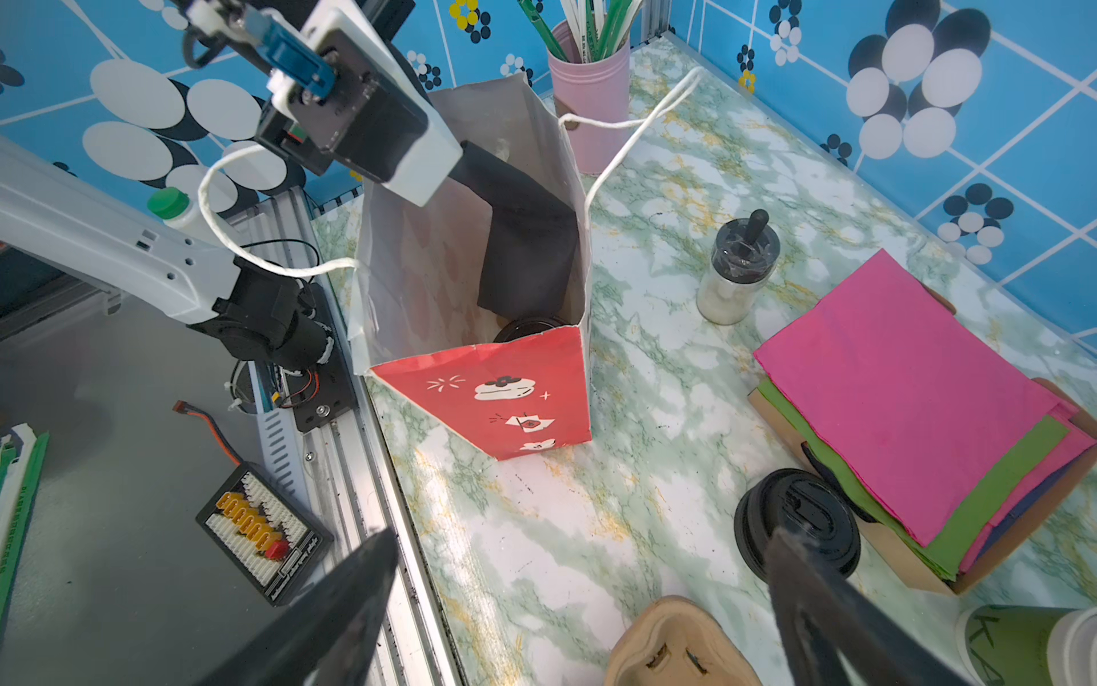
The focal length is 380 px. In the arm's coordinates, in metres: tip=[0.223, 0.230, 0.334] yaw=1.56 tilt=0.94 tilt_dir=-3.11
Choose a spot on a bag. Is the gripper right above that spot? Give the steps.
Bag: at (504, 394)
Spot straight below the gripper: (592, 542)
Gap right in the picture ≈ -0.053 m
Gap up in the picture ≈ 0.082 m
Picture right, in the arm's axes = (cos(yaw), sin(yaw)) = (cos(1.56), sin(1.56)) = (0.011, 1.000)
Picture up, in the arm's axes = (-sin(yaw), cos(yaw)) = (-1.000, 0.011)
Move = gap right × picture right + gap up × picture up = -0.053 × (0.011, 1.000) + 0.082 × (-1.000, 0.011) = (-0.083, -0.052) m
Target = tip + move = (0.223, 0.230) + (-0.083, -0.052) = (0.140, 0.178) m
Length of the move = √((-0.083)² + (-0.052)²) = 0.098 m
Lined up (within 0.02 m)? 0.098 ≥ 0.02, so no
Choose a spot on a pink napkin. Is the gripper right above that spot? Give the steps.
Pink napkin: at (900, 389)
Spot straight below the gripper: (592, 542)
Gap right in the picture ≈ 0.296 m
Gap up in the picture ≈ 0.121 m
Picture right, in the arm's axes = (cos(yaw), sin(yaw)) = (cos(1.56), sin(1.56)) = (0.011, 1.000)
Picture up, in the arm's axes = (-sin(yaw), cos(yaw)) = (-1.000, 0.011)
Move = gap right × picture right + gap up × picture up = 0.296 × (0.011, 1.000) + 0.121 × (-1.000, 0.011) = (-0.118, 0.297) m
Target = tip + move = (0.223, 0.230) + (-0.118, 0.297) = (0.105, 0.527) m
Length of the move = √((-0.118)² + 0.297²) = 0.320 m
Lined up (within 0.02 m)? 0.320 ≥ 0.02, so no
